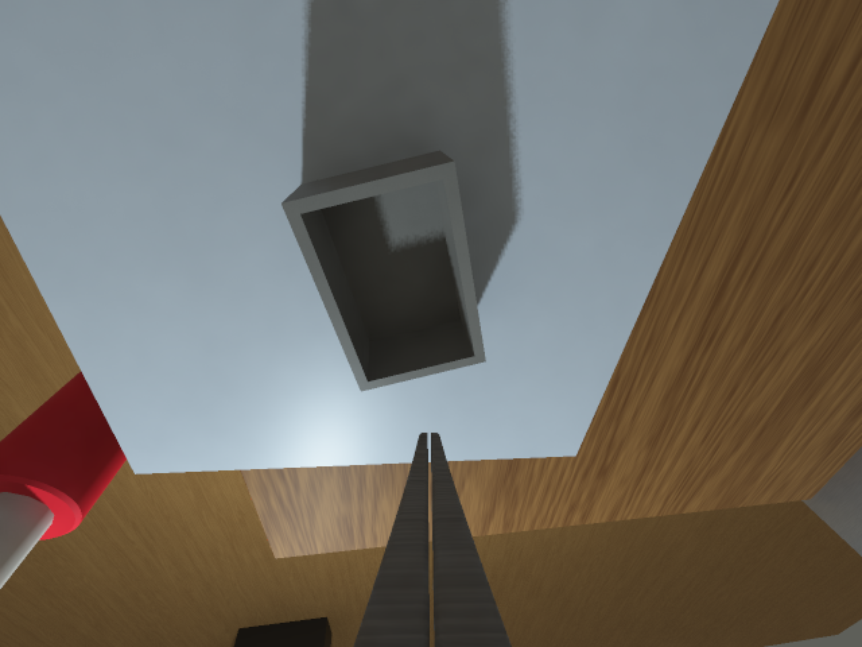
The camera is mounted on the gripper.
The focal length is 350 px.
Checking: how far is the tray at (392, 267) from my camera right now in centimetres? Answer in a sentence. I'd estimate 23.9 cm.
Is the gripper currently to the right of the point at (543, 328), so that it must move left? No.
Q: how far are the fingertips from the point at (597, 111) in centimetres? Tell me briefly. About 21.0 cm straight-line.
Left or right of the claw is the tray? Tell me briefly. left
